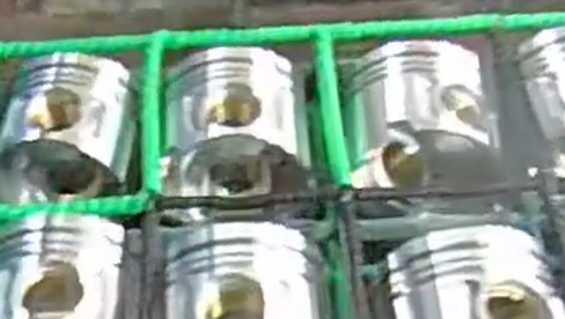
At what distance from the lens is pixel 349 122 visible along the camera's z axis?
27.57 inches

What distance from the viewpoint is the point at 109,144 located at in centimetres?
69.0

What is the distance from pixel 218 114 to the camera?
68.7 centimetres

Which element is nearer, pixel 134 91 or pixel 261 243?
pixel 261 243

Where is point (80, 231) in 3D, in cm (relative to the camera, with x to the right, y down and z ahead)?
(-13.3, 4.8, 64.4)

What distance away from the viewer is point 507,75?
0.746 m

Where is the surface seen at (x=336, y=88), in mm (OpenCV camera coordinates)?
(38, -51, 713)

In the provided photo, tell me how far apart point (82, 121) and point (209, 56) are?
0.111 m

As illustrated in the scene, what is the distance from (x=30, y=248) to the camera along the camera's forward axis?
629mm

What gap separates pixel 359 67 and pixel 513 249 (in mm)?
178

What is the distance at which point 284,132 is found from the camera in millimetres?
680

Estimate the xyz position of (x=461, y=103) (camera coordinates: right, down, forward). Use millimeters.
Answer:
(122, -39, 689)

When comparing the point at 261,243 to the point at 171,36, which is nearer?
the point at 261,243

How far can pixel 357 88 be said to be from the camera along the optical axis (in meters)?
0.717

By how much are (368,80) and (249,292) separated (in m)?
0.206

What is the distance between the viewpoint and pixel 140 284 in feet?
2.035

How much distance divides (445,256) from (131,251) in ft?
0.652

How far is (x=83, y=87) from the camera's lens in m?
0.715

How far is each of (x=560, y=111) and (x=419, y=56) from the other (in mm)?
106

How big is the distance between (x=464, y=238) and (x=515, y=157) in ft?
0.409
